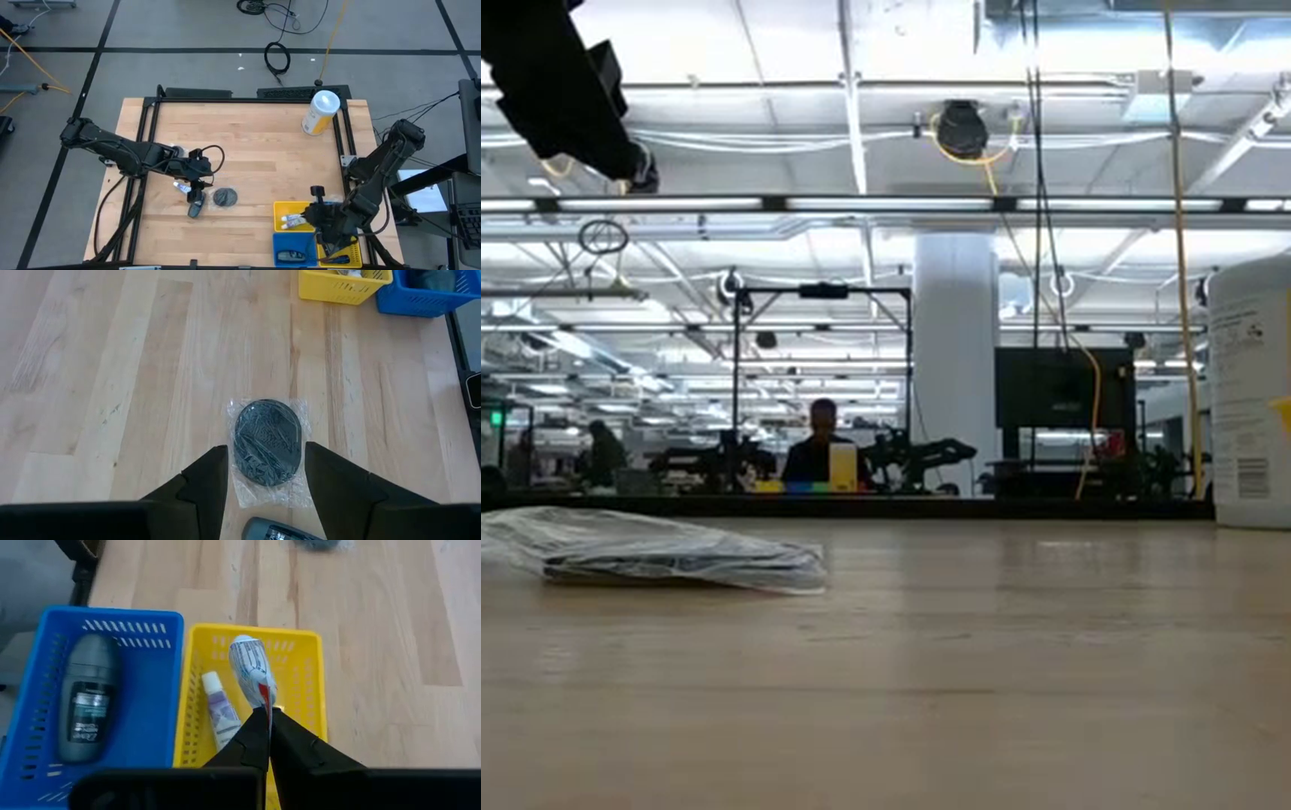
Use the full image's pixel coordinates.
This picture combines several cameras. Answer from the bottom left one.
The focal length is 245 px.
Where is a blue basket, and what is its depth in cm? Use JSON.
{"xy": [162, 675], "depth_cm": 24.3}
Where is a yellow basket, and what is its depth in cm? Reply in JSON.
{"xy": [312, 702], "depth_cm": 20.6}
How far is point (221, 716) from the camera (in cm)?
21.6
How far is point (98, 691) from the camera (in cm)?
19.9
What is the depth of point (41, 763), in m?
0.187
